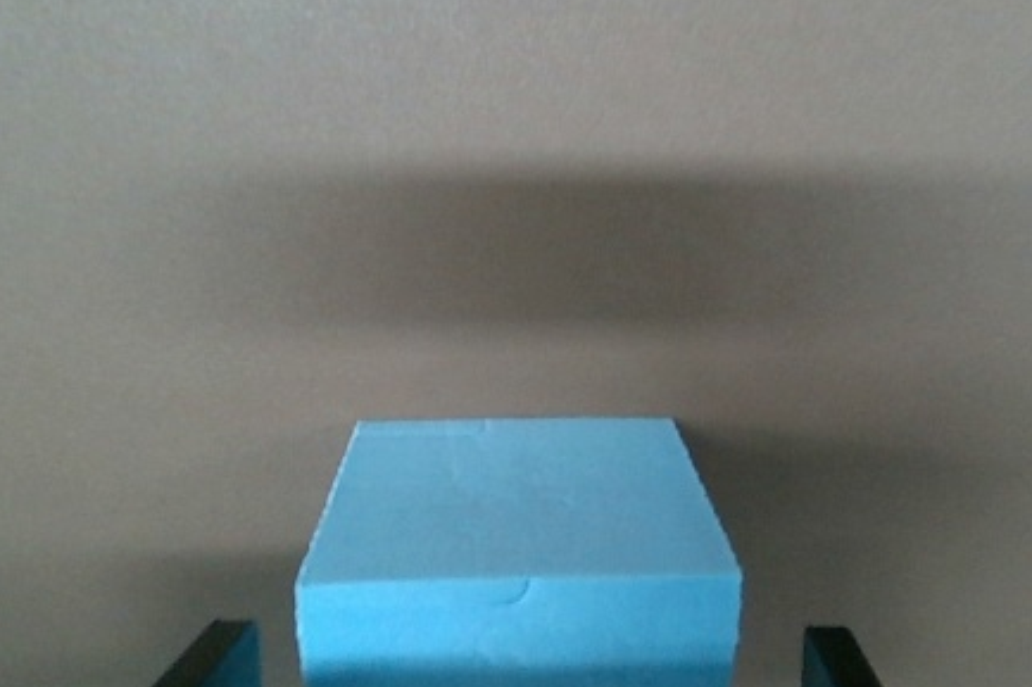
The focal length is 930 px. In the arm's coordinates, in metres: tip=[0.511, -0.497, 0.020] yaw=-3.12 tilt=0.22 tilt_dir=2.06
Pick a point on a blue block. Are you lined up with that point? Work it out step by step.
Blue block: at (517, 631)
Going straight down, the gripper lands at: (534, 643)
Error right in the image ≈ -0.002 m
Error up in the image ≈ 0.026 m
Image right, in the arm's axes = (cos(yaw), sin(yaw)) = (cos(-3.12), sin(-3.12)) = (-1.000, -0.022)
Image up, in the arm's axes = (-sin(yaw), cos(yaw)) = (0.022, -1.000)
Move = error right · image right + error up · image up = -0.002 · (-1.000, -0.022) + 0.026 · (0.022, -1.000) = (0.003, -0.026) m
Target = tip + move = (0.511, -0.497) + (0.003, -0.026) = (0.514, -0.523) m
Length of the move = √(0.003² + (-0.026)²) = 0.026 m
Lined up (within 0.02 m)? 0.026 ≥ 0.02, so no
